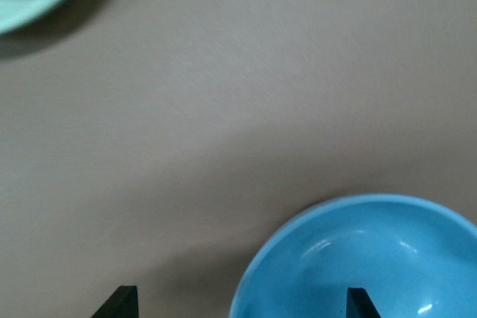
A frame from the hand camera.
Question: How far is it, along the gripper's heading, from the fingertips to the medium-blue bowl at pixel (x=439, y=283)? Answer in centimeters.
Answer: Approx. 2.6 cm

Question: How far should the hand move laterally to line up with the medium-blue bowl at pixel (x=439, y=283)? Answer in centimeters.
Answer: Right 10.4 cm

